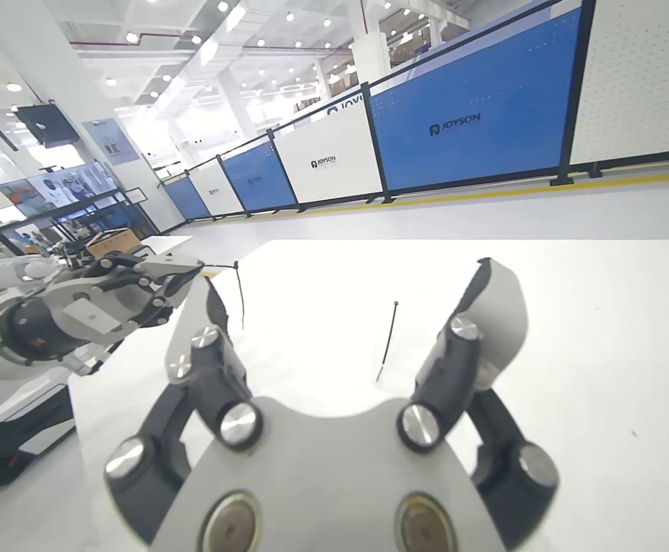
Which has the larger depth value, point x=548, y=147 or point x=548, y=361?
Point x=548, y=147
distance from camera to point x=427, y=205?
2.21 m
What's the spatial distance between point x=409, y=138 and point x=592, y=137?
1.24 m
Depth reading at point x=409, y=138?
2.18 m
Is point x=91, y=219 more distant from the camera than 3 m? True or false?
True
